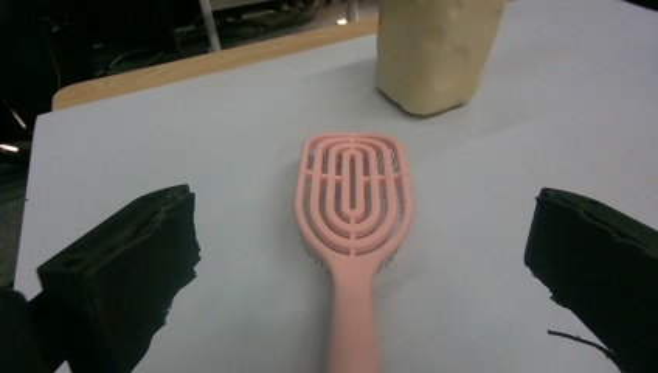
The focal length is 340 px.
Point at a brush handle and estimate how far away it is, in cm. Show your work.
Position in the image: (353, 331)
Endpoints: (331, 322), (374, 322)
Apparent size = 374 - 331 = 43 px
True size ≈ 2.2 cm
Depth = focal length · true size / apparent size = 340 · 2.2 / 43 = 17.4 cm
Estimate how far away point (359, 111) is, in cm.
33.4
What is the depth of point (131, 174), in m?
0.277
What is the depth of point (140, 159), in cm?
28.9
